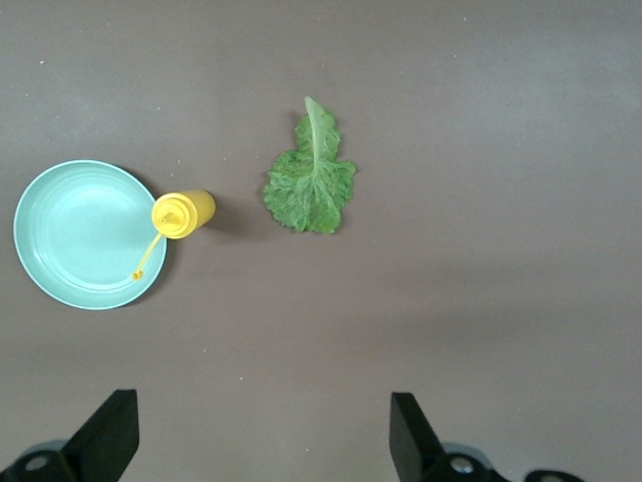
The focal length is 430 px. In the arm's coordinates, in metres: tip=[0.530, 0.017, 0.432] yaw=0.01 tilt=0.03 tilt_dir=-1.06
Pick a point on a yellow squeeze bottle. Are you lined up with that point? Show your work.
Yellow squeeze bottle: pixel (184, 213)
Spot straight below the gripper: (281, 244)
Offset right in the picture ≈ -0.095 m
Offset up in the picture ≈ 0.055 m
Picture right, in the arm's axes = (cos(yaw), sin(yaw)) = (cos(0.01), sin(0.01)) = (1.000, 0.010)
Picture up, in the arm's axes = (-sin(yaw), cos(yaw)) = (-0.010, 1.000)
Move = offset right * picture right + offset up * picture up = -0.095 * (1.000, 0.010) + 0.055 * (-0.010, 1.000) = (-0.096, 0.054) m
Target = tip + move = (0.530, 0.017) + (-0.096, 0.054) = (0.434, 0.071) m
Length of the move = sqrt((-0.096)^2 + 0.054^2) = 0.110 m
Lined up (within 0.02 m)? 0.110 >= 0.02, so no
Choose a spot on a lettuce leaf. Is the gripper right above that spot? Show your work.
Lettuce leaf: pixel (312, 183)
Spot straight below the gripper: (281, 244)
Offset right in the picture ≈ 0.042 m
Offset up in the picture ≈ 0.084 m
Picture right, in the arm's axes = (cos(yaw), sin(yaw)) = (cos(0.01), sin(0.01)) = (1.000, 0.010)
Picture up, in the arm's axes = (-sin(yaw), cos(yaw)) = (-0.010, 1.000)
Move = offset right * picture right + offset up * picture up = 0.042 * (1.000, 0.010) + 0.084 * (-0.010, 1.000) = (0.041, 0.084) m
Target = tip + move = (0.530, 0.017) + (0.041, 0.084) = (0.571, 0.101) m
Length of the move = sqrt(0.041^2 + 0.084^2) = 0.093 m
Lined up (within 0.02 m)? 0.093 >= 0.02, so no
